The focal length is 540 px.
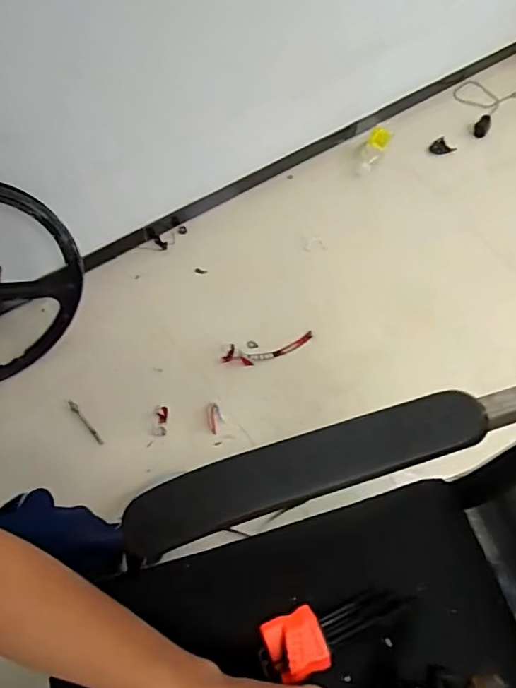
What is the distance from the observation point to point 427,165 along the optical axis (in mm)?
1405

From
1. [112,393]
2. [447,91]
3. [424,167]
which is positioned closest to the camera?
[112,393]

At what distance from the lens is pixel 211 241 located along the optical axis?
1.267m

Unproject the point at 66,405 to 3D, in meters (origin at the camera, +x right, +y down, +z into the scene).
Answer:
(-0.371, 0.120, 1.040)

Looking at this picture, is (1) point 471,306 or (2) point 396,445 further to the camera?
(1) point 471,306

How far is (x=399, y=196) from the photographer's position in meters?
1.315

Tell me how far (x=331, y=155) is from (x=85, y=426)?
0.921 m

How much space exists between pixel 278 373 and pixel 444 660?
67.9cm

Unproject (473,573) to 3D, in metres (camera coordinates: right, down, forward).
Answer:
(0.216, 0.231, 0.536)

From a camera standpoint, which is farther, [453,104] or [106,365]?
[453,104]

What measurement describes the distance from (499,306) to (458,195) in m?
0.345

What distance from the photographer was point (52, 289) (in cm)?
101.7

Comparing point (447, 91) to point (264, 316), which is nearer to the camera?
point (264, 316)

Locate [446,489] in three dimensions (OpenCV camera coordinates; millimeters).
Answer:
(211, 163, 600)

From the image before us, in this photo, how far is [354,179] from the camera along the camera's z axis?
1361mm

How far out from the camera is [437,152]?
143.8 cm

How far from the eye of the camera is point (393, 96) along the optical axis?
4.752 feet

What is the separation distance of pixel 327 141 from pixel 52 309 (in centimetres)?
80.6

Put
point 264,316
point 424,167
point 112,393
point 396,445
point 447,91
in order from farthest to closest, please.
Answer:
point 447,91, point 424,167, point 264,316, point 112,393, point 396,445

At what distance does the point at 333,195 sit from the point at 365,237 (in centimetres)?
16.8

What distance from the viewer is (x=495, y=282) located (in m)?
1.208

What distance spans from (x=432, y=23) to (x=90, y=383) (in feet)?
3.834

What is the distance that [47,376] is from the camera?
3.470 ft
